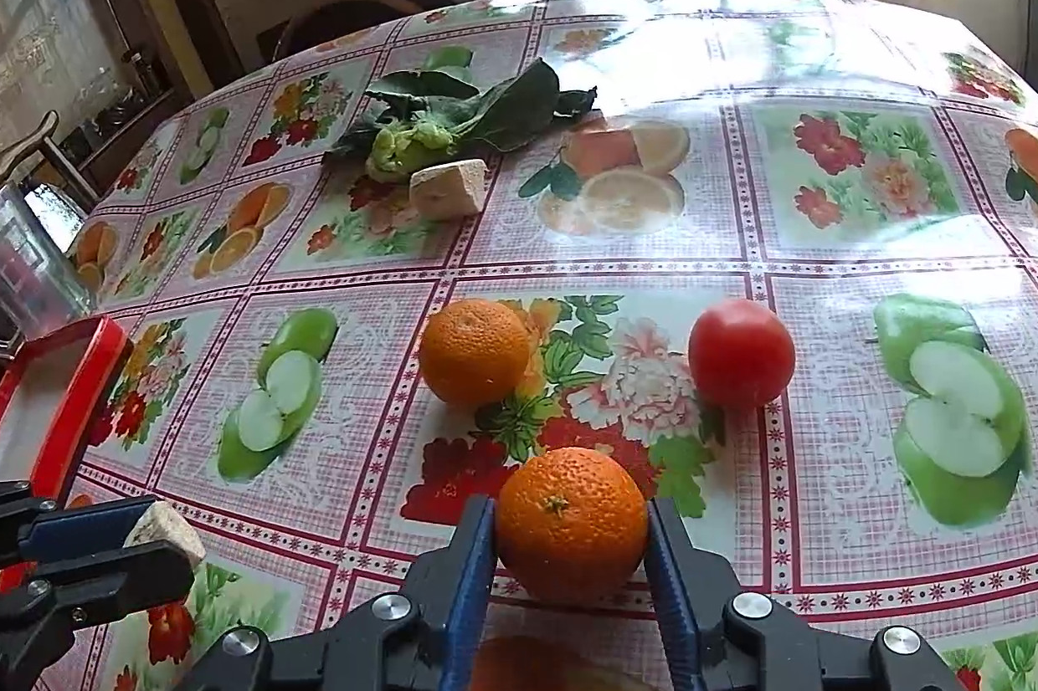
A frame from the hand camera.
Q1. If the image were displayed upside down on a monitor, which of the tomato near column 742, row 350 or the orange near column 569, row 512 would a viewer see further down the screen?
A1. The tomato.

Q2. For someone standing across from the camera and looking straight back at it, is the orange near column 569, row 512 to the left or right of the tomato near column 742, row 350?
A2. Right.

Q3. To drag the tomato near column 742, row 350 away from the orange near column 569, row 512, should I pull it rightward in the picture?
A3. Yes.

